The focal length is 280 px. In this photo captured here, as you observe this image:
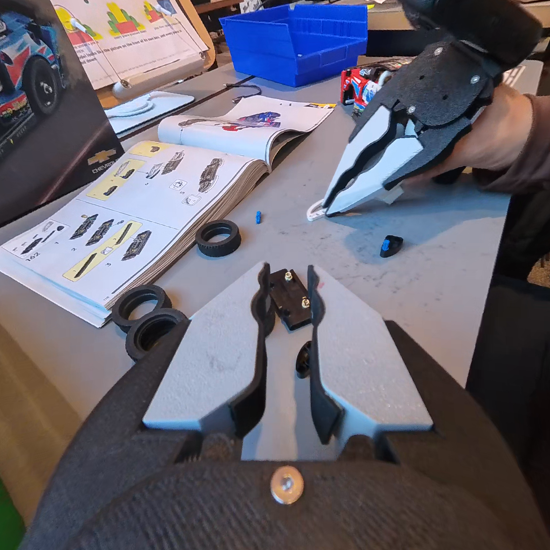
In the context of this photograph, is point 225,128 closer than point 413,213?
No

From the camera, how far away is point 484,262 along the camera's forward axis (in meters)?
0.224

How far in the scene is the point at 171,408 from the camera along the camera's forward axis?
0.217ft

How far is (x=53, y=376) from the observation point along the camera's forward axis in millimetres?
204

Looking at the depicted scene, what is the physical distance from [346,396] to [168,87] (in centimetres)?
87.7

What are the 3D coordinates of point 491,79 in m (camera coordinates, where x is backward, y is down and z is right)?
(-0.195, -0.137, 0.154)

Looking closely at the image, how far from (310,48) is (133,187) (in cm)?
70.6

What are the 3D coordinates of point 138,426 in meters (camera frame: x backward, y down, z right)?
(-0.063, 0.035, -0.031)

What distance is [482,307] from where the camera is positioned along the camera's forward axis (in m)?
0.195

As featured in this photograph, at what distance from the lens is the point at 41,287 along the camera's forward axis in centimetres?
27.1

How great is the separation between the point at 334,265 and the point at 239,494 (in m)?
0.212

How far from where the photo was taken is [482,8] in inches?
6.42

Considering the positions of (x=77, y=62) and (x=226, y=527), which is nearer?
(x=226, y=527)

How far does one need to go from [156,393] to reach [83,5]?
24.59 inches

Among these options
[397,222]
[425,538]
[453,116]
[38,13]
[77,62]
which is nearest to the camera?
[425,538]

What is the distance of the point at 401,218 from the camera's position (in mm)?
278

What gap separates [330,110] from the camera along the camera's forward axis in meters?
0.507

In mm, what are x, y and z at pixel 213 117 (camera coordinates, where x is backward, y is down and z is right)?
(-523, -279, -106)

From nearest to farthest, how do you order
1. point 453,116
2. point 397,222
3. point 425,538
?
point 425,538 → point 453,116 → point 397,222

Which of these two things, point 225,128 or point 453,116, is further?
point 225,128

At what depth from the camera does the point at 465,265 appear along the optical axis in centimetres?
22.4

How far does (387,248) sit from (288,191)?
0.151 meters

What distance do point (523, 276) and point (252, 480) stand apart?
1.194 m
